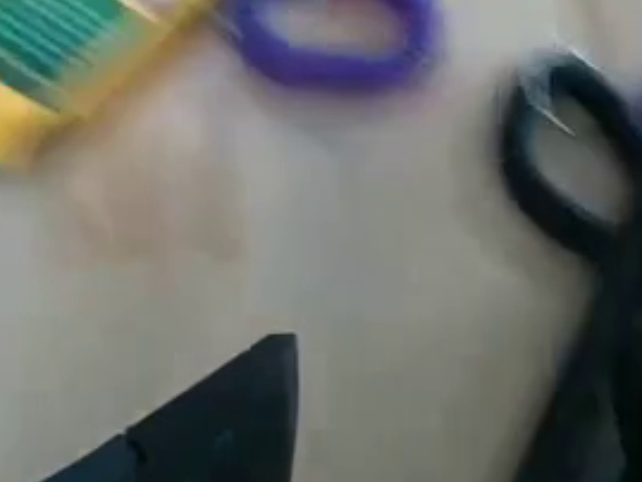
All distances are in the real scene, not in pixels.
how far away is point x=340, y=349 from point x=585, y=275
2.4 inches.
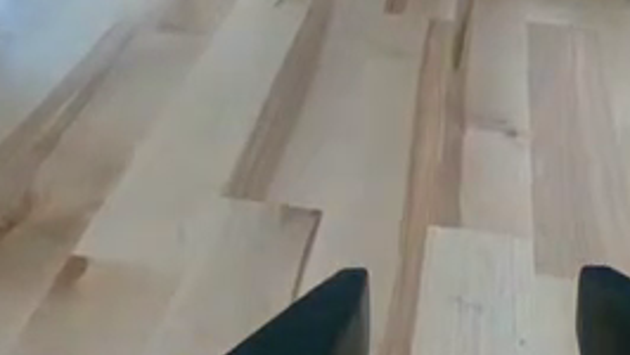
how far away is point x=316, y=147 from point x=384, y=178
1.4 inches.
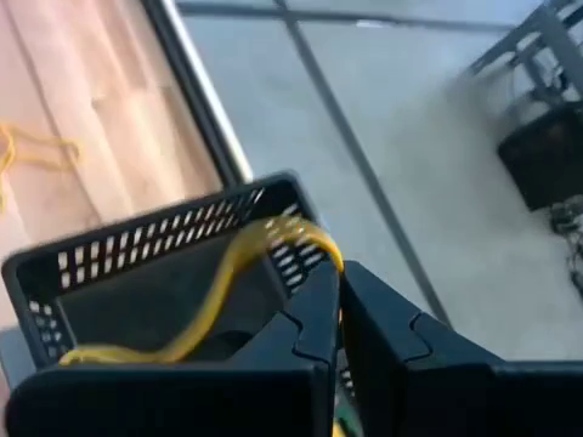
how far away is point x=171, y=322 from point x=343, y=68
80.1 inches.
